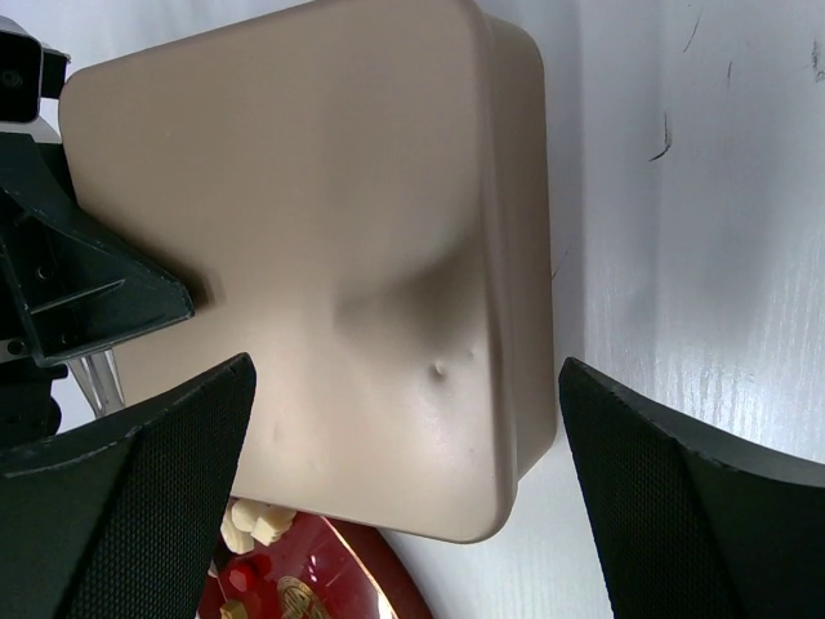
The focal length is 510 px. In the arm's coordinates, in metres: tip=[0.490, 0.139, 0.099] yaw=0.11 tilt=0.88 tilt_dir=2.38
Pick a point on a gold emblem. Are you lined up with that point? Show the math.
Gold emblem: pixel (299, 600)
Where the gripper would land if lowered straight down: (438, 355)
Offset right in the image ≈ -0.177 m
Offset up in the image ≈ -0.257 m
Image right, in the arm's axes = (cos(yaw), sin(yaw)) = (cos(0.11), sin(0.11)) = (0.994, 0.110)
Image up, in the arm's axes = (-sin(yaw), cos(yaw)) = (-0.110, 0.994)
Move = offset right × image right + offset up × image up = -0.177 × (0.994, 0.110) + (-0.257) × (-0.110, 0.994) = (-0.148, -0.275) m
Goal = tip + move = (0.490, 0.139) + (-0.148, -0.275) = (0.342, -0.136) m
Length of the move = √((-0.148)² + (-0.275)²) = 0.312 m
Lined up (within 0.02 m)? 0.312 ≥ 0.02, so no
